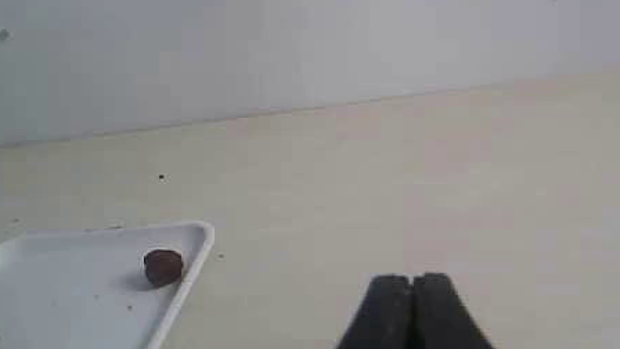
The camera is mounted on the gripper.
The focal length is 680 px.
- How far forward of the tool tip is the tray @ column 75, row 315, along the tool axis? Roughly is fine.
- 28 centimeters
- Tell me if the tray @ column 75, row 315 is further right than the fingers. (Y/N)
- N
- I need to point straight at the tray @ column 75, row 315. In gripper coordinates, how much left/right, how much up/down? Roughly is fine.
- 21 centimeters left, 20 centimeters down
